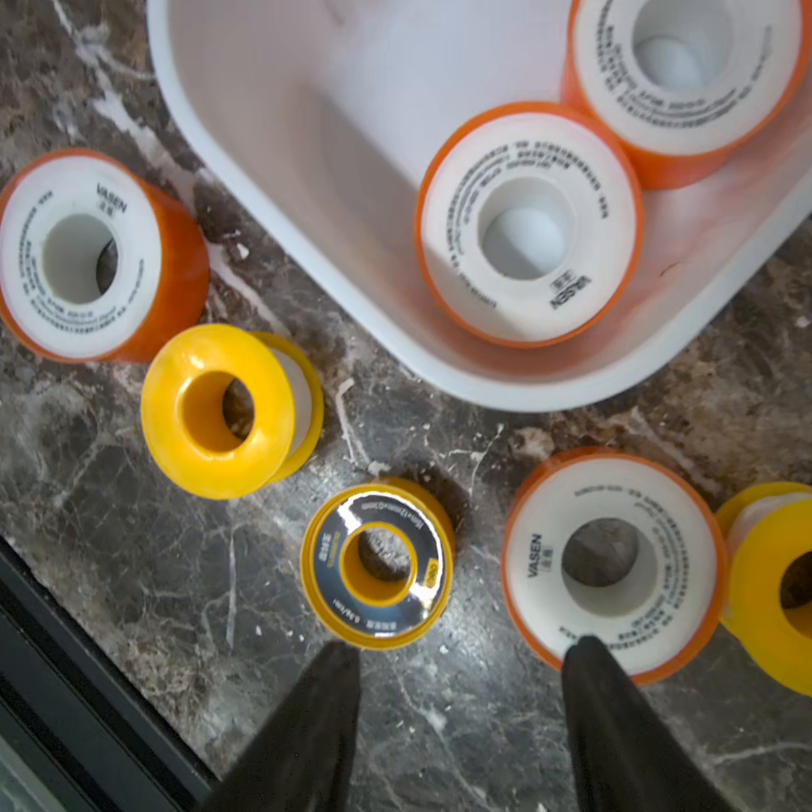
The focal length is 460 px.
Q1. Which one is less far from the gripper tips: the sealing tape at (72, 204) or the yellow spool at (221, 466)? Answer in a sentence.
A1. For the sealing tape at (72, 204) versus the yellow spool at (221, 466), the item nearer the tool tip is the yellow spool.

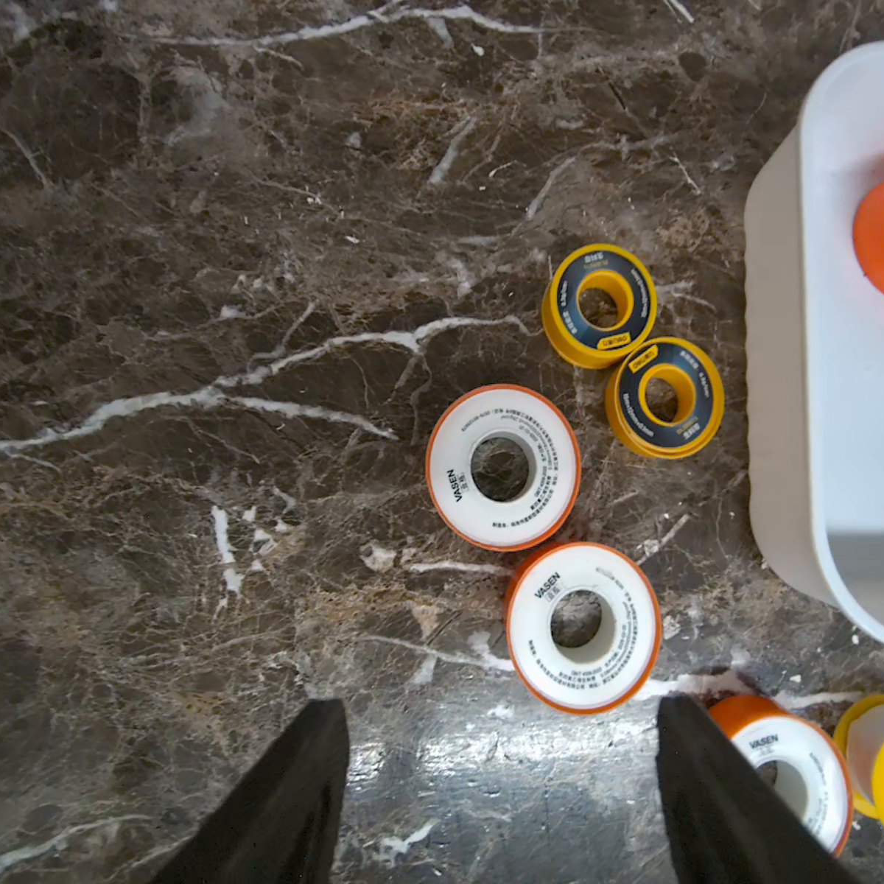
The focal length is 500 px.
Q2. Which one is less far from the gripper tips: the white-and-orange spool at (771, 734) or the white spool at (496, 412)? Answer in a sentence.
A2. For the white-and-orange spool at (771, 734) versus the white spool at (496, 412), the item nearer the tool tip is the white spool.

